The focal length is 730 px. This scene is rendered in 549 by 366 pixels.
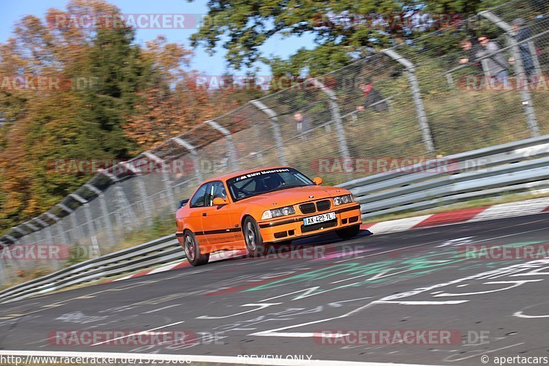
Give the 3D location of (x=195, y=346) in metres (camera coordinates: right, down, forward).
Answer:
(-0.59, 1.23, 5.47)

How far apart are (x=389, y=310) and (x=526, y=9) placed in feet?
23.9

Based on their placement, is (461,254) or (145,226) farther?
(145,226)

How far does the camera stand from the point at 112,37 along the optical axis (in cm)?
4447

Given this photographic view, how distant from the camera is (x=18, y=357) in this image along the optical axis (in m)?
6.45

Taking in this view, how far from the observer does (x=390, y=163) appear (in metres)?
13.8

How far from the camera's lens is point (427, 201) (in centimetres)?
1256

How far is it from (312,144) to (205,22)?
1318cm

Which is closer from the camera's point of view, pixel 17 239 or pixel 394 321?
pixel 394 321

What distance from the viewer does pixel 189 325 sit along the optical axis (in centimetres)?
648

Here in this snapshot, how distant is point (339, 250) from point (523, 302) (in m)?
4.94

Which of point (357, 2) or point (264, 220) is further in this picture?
point (357, 2)

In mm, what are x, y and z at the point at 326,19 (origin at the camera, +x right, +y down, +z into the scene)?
(1694, -5270, 23531)

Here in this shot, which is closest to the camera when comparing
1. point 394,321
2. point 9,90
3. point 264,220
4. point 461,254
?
point 394,321

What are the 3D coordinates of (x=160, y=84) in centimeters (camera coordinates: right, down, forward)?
(-686, -594, 4381)

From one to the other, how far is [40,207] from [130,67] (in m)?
9.91

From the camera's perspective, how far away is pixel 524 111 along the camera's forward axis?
11.3 m

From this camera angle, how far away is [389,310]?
5480mm

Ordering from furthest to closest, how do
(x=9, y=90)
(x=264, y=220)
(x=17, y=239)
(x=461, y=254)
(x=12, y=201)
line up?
(x=9, y=90) > (x=12, y=201) > (x=17, y=239) > (x=264, y=220) > (x=461, y=254)

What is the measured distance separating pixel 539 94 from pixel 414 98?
2.28m

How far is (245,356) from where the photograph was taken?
484cm

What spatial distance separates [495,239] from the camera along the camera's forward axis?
7.84 metres

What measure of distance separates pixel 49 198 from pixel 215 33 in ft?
65.8
